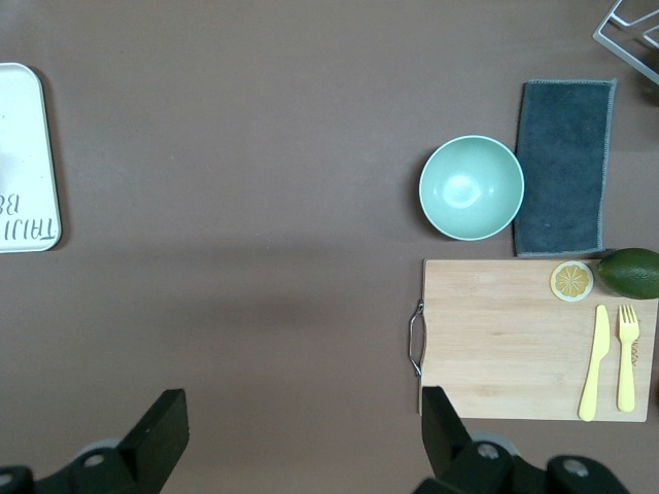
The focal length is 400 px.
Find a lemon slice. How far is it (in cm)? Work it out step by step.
Pixel: (570, 282)
Edges: (550, 280), (593, 280)
Span in the image = 593 - 550 = 43 px
Real span ≈ 6.0 cm
Distance = focal length · real span / span in the image = 400 · 6.0 / 43 = 55.8 cm
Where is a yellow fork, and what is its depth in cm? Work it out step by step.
Pixel: (628, 319)
Edges: (627, 411), (629, 306)
Span in the image = √((629 - 627)² + (411 - 306)²) = 105 px
Real span ≈ 15.6 cm
Distance = focal length · real span / span in the image = 400 · 15.6 / 105 = 59.4 cm
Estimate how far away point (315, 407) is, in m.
0.61
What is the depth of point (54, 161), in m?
0.58
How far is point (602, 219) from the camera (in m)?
0.56
